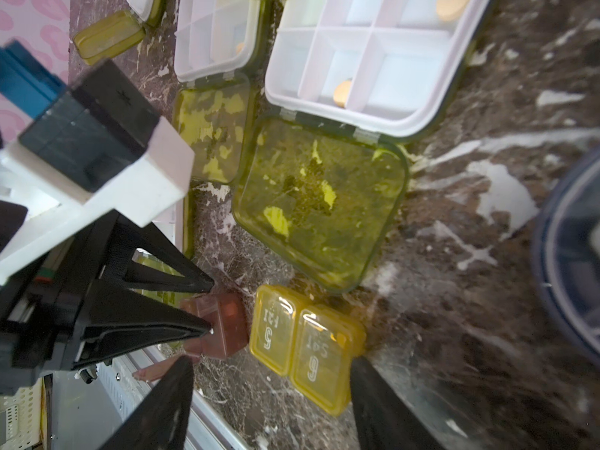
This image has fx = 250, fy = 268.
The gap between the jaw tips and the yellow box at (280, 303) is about 1.6 inches.
